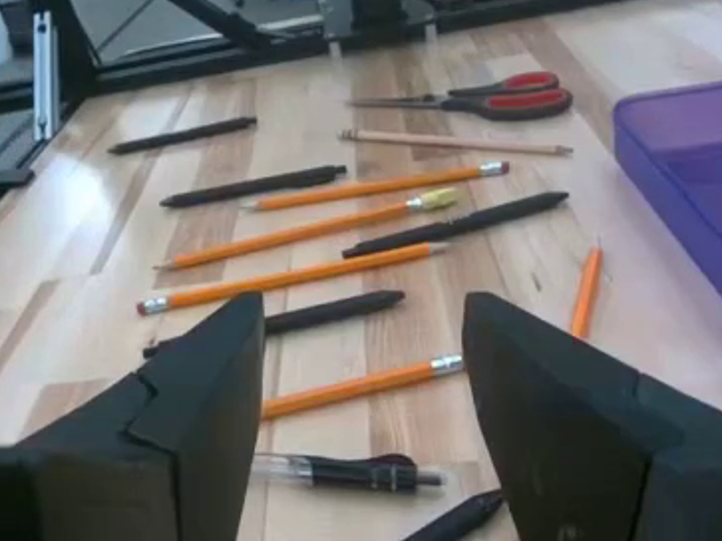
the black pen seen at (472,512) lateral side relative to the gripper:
Right.
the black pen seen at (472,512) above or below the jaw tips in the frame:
Below.
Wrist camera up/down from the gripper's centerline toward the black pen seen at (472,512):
Down.
